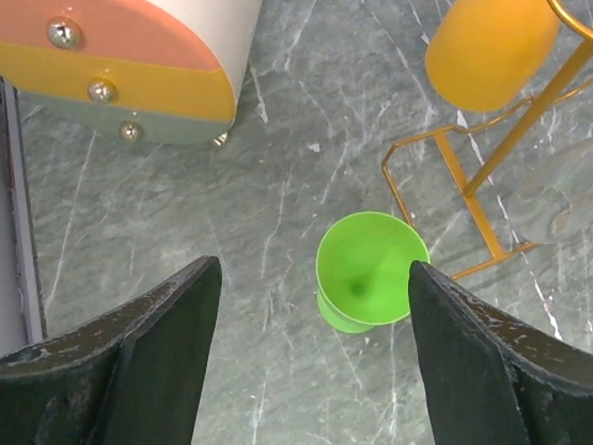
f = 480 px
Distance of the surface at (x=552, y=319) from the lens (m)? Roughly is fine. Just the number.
0.49
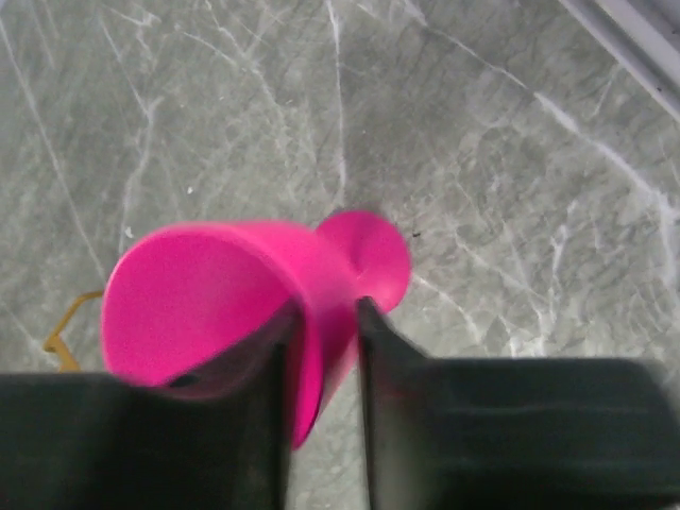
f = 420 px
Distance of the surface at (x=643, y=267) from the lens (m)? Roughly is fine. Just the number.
0.23
